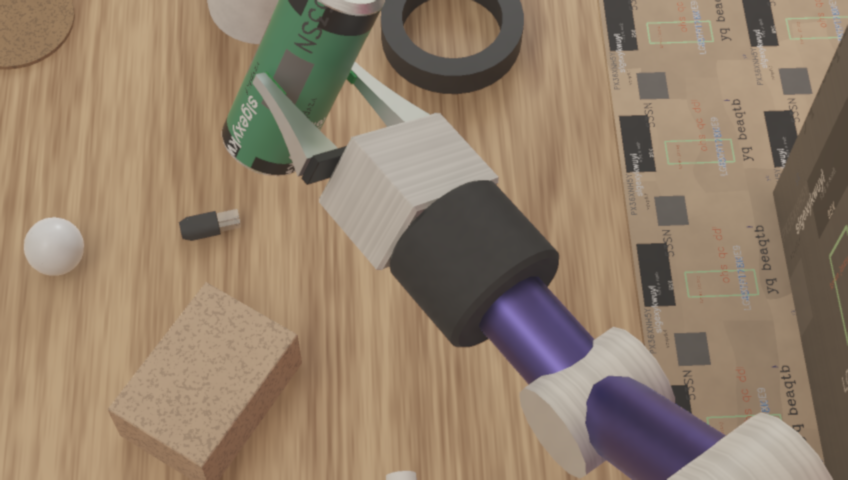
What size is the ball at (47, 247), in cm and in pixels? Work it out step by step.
Physical size ~ 3.9 cm
Opposite edges: (24, 247), (83, 247)
Apparent size = 83 - 24 = 59 px
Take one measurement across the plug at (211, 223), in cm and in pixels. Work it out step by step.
Physical size ~ 4.2 cm
Opposite edges: (180, 230), (239, 218)
Apparent size = sqrt((239 - 180)**2 + (230 - 218)**2) = 60 px
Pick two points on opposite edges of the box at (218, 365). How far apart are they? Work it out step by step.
Physical size ~ 11.2 cm
Opposite edges: (154, 456), (257, 312)
Apparent size = sqrt((257 - 154)**2 + (456 - 312)**2) = 177 px
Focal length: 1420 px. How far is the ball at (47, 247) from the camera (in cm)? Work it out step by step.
Depth = focal length * physical size / apparent size = 1420 * 3.9 / 59 = 93.9 cm
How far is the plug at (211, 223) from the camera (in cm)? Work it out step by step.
Depth = focal length * physical size / apparent size = 1420 * 4.2 / 60 = 99.4 cm
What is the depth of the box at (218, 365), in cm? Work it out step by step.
Depth = focal length * physical size / apparent size = 1420 * 11.2 / 177 = 89.9 cm
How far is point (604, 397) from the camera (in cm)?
69.1
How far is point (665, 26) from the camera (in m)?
1.941
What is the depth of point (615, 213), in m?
1.017
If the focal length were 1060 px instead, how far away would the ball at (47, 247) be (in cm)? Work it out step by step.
Depth = focal length * physical size / apparent size = 1060 * 3.9 / 59 = 70.1 cm
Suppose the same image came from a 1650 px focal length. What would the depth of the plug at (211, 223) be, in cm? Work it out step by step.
Depth = focal length * physical size / apparent size = 1650 * 4.2 / 60 = 115.5 cm
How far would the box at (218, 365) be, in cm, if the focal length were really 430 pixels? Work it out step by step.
Depth = focal length * physical size / apparent size = 430 * 11.2 / 177 = 27.2 cm
